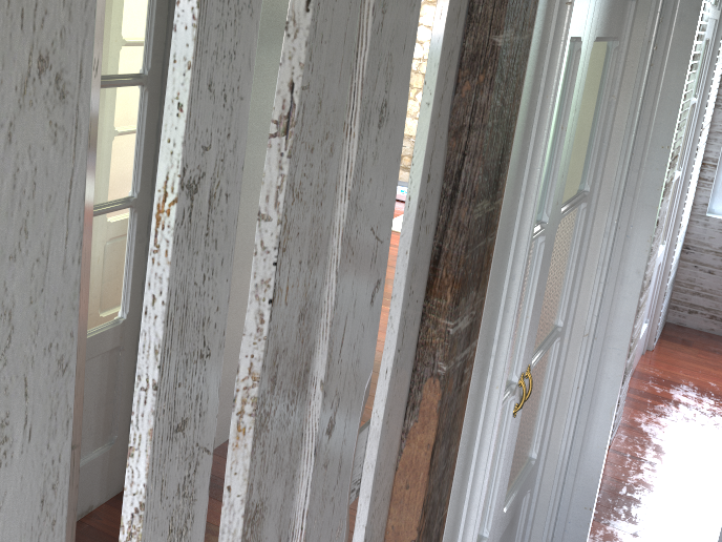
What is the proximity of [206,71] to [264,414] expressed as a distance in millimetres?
422

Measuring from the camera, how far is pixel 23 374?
643 millimetres

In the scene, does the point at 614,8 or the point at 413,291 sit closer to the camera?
the point at 413,291

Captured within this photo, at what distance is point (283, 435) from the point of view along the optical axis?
109 cm

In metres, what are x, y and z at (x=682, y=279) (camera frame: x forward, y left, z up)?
(6.59, -2.22, -0.05)

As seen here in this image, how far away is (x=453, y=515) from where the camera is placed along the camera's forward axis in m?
1.82

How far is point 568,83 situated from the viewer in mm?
2137

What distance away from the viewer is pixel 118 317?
133 inches

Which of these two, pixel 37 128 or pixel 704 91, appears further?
pixel 704 91

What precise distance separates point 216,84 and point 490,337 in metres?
1.08

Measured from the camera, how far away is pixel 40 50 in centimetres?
57

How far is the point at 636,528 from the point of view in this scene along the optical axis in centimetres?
401

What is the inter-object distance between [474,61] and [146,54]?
6.54ft

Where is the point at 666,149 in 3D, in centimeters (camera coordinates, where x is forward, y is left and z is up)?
(283, -92, 37)

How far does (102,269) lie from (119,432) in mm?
1292

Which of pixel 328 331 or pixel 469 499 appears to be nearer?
pixel 328 331

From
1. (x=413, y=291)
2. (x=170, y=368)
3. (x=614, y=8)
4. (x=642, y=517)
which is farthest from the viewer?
(x=642, y=517)

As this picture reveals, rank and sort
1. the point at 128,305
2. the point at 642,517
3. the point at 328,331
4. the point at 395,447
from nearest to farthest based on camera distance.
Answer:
the point at 328,331 < the point at 395,447 < the point at 128,305 < the point at 642,517

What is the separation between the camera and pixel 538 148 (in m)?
1.69

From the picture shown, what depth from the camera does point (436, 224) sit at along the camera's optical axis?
1426 millimetres

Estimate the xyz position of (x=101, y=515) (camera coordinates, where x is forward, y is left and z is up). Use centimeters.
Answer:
(350, 97, -90)

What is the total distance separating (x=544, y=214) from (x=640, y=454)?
9.15 feet

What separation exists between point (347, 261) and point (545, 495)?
217 centimetres
